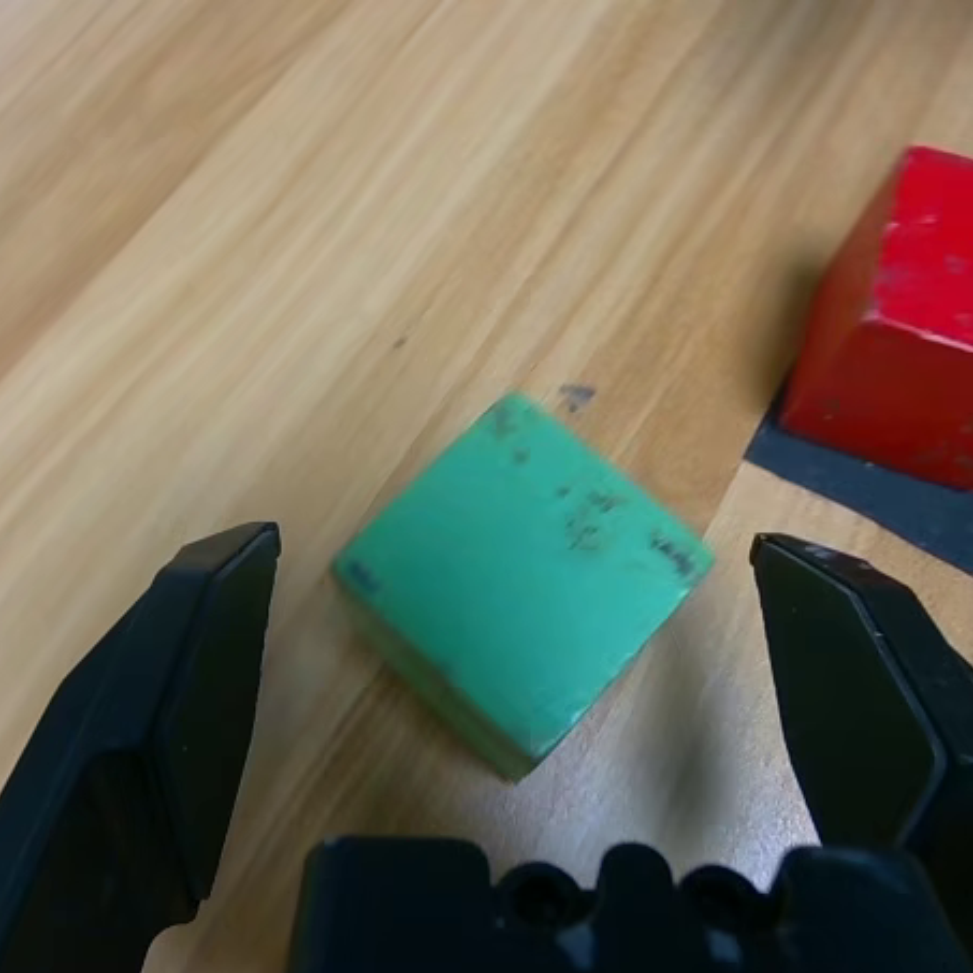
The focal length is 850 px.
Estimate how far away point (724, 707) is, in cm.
15.3
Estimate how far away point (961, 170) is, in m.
0.145
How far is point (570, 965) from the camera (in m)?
0.056
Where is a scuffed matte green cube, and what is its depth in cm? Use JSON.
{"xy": [523, 576], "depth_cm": 11.9}
